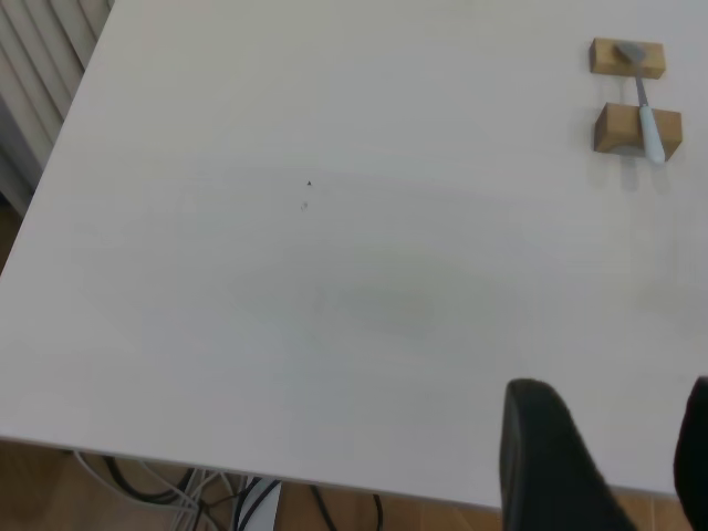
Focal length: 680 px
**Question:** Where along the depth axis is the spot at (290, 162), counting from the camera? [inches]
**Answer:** 22.2 in

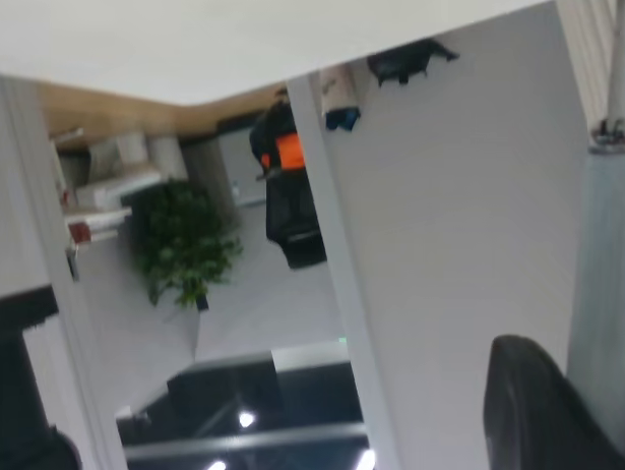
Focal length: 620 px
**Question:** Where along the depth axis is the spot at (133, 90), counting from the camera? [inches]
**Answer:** 21.7 in

